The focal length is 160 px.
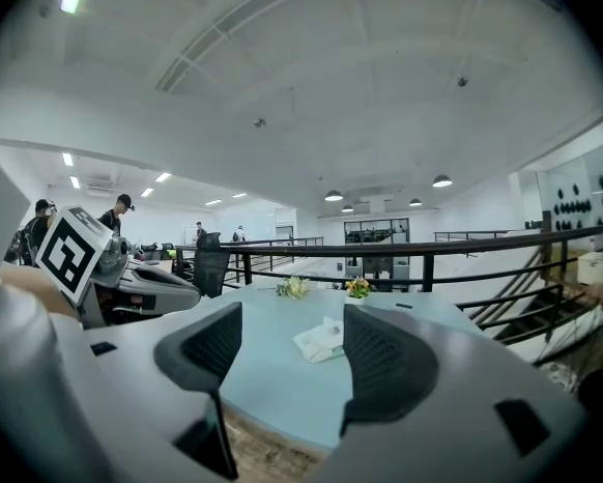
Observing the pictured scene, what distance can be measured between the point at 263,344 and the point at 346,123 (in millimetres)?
3736

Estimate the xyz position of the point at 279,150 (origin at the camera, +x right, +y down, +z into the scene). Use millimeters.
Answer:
(-524, -2203, 3422)

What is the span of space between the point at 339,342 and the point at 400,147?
4619 millimetres

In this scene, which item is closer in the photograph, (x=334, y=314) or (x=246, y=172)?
(x=334, y=314)

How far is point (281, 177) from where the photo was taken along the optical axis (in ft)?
13.56

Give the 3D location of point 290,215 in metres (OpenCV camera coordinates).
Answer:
(-0.399, -0.978, 5.716)

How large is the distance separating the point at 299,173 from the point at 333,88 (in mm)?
2764

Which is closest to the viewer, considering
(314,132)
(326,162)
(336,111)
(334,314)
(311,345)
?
(311,345)

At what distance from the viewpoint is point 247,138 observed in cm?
274.0

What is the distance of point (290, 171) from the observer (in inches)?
167.90

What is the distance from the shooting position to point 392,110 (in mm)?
2262

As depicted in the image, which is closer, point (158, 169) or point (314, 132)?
point (158, 169)

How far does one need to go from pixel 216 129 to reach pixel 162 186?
3426mm

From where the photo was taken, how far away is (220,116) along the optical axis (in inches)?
82.10

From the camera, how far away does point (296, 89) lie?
1911 mm

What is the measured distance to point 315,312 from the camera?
65.1 cm

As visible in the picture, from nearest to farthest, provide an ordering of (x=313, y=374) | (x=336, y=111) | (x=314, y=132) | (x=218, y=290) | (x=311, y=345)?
(x=313, y=374)
(x=311, y=345)
(x=218, y=290)
(x=336, y=111)
(x=314, y=132)

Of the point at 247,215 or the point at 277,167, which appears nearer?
the point at 277,167

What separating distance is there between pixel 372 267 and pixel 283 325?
7273 millimetres

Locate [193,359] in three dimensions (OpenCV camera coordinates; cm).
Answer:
(-4.3, 4.9, 4.7)

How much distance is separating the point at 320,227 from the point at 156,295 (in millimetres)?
6685

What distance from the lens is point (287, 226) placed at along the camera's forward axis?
18.772ft

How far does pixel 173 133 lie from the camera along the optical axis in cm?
166.7
